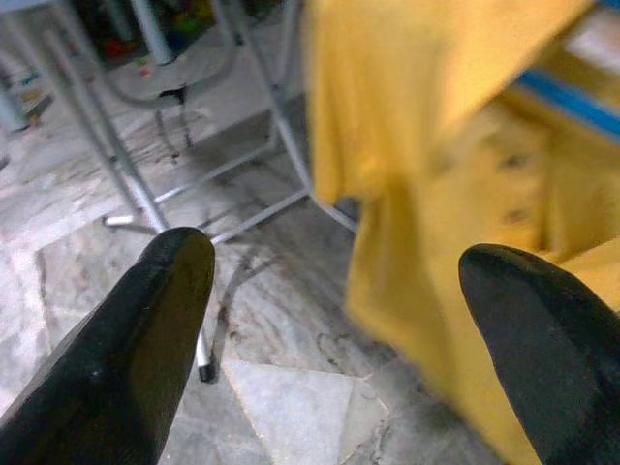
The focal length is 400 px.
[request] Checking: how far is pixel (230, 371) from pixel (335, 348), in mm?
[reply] The real-world distance between pixel (230, 371) and pixel (335, 348) is approximately 212 mm.
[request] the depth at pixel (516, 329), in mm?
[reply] The image puts pixel (516, 329) at a depth of 78 mm.
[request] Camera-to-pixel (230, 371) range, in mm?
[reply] Pixel (230, 371) is at a depth of 763 mm.
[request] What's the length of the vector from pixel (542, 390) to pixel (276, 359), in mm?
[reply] Pixel (276, 359) lies at a distance from pixel (542, 390) of about 745 mm.
